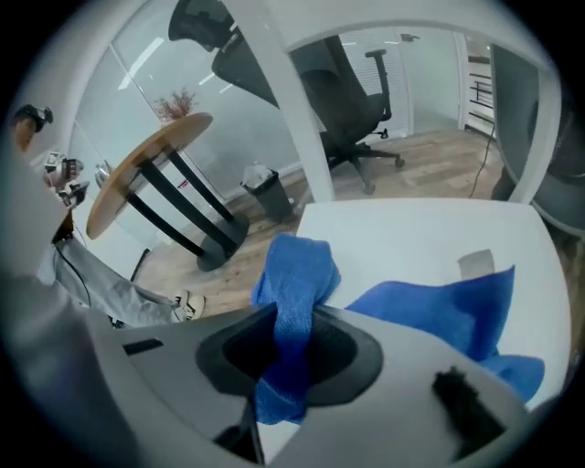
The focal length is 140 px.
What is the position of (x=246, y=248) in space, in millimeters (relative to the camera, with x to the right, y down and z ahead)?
(-321, 86, 883)

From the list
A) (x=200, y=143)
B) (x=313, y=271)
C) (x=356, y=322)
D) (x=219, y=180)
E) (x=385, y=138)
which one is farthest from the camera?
(x=219, y=180)

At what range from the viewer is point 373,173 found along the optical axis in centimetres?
83.5

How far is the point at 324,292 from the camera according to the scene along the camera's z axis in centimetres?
9.4

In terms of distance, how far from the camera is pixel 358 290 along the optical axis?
0.365ft

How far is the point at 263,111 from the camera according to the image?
917 millimetres

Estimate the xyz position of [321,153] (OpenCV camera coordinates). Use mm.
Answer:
(31, -94, 143)

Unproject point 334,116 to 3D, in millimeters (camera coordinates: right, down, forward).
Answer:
(166, -502, 462)

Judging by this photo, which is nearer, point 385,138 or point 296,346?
point 296,346

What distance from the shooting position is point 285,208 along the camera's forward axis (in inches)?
33.52

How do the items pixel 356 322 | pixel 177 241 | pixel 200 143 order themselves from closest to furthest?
pixel 356 322 < pixel 177 241 < pixel 200 143

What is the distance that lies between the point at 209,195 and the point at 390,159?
146.3 cm

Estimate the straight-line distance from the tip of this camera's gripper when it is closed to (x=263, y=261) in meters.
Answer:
0.674

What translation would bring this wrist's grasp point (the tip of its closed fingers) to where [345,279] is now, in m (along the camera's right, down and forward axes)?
(0.055, -0.012, 0.015)

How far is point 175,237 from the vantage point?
85.9cm

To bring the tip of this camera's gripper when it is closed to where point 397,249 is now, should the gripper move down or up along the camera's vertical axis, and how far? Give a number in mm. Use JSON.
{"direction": "up", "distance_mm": 39}

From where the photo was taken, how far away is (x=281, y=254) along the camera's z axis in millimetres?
111

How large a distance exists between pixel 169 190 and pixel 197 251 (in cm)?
64.1

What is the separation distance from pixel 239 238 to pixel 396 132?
70.08 inches

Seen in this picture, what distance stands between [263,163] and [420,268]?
4.759 ft

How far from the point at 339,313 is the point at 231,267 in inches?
34.48

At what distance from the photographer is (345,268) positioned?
127 millimetres

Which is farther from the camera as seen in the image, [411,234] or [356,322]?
[411,234]

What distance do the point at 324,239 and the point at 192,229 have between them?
6.069ft

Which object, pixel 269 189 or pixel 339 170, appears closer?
pixel 269 189

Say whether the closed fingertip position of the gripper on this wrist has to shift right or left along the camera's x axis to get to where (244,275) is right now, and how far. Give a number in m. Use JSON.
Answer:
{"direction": "left", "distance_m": 0.280}

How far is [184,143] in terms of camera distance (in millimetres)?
689
